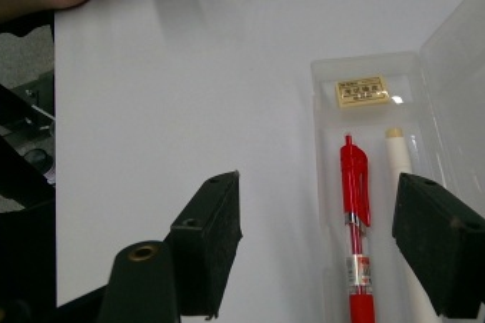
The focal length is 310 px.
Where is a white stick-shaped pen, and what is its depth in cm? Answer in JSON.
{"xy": [399, 153], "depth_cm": 18.2}
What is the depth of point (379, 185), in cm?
19.0
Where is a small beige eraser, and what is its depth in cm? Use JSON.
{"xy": [361, 90], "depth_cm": 20.6}
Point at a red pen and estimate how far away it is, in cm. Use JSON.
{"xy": [356, 193], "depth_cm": 17.8}
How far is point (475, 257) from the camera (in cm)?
6.8
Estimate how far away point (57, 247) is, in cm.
19.9
